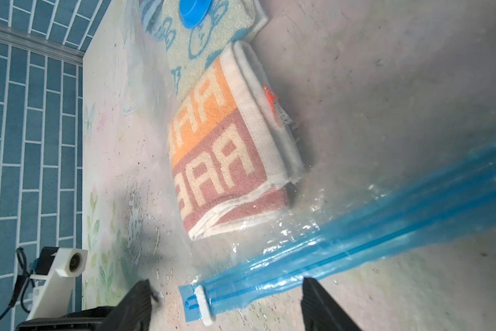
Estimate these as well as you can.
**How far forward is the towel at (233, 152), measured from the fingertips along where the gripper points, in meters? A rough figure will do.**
Approx. 0.11 m

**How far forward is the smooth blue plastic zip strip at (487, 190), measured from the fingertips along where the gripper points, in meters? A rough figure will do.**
Approx. 0.03 m

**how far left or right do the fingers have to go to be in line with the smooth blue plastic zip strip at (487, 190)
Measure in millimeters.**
Right by 129 mm

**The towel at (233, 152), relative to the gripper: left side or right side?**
Right

